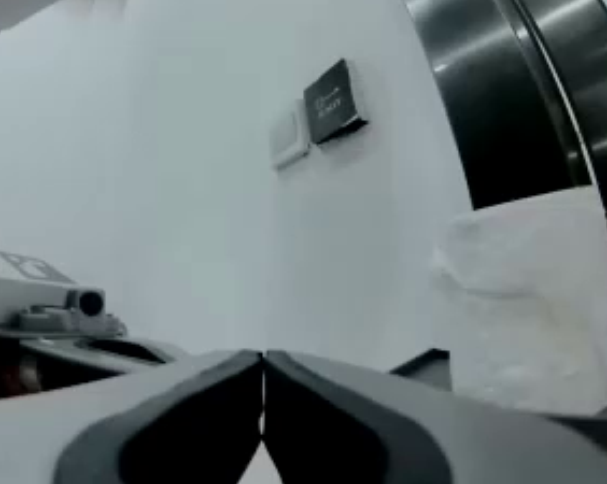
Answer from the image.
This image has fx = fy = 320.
i need the depth for pixel (422,117)
Use centimetres. 30.9 centimeters
i need the depth for pixel (209,95)
Use centimetres. 67.6 centimeters
i need the depth for pixel (414,140)
Use centimetres. 32.1 centimeters
i need the depth for pixel (212,248)
Use centimetres. 67.3 centimeters
i need the depth for pixel (156,192)
Use centimetres. 97.6 centimeters
i need the depth for pixel (319,110)
Use centimetres. 40.3 centimeters
